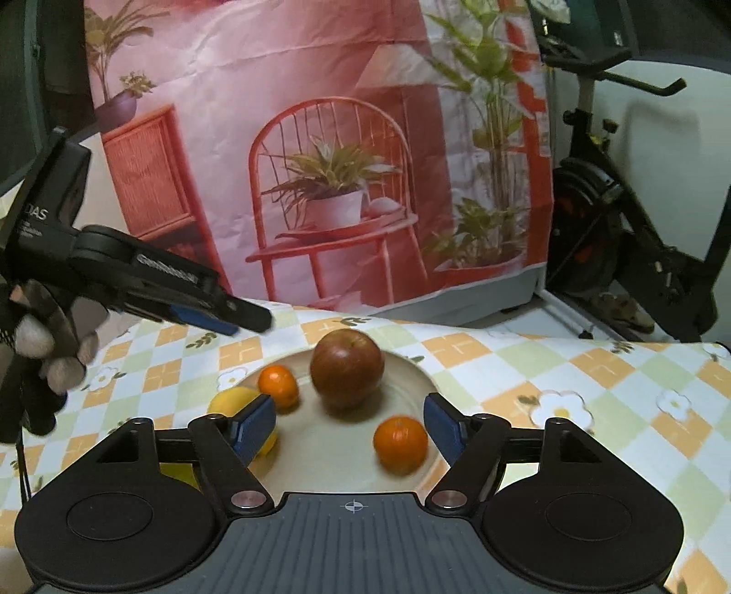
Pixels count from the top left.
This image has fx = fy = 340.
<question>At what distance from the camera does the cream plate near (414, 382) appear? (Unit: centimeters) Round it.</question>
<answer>28 cm</answer>
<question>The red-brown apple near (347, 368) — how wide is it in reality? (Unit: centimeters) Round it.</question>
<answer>6 cm</answer>
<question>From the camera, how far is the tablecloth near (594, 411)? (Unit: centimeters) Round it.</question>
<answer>22 cm</answer>
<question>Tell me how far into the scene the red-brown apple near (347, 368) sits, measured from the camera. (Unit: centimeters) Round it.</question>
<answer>26 cm</answer>
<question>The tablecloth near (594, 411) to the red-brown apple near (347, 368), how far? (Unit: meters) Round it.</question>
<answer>0.21 m</answer>
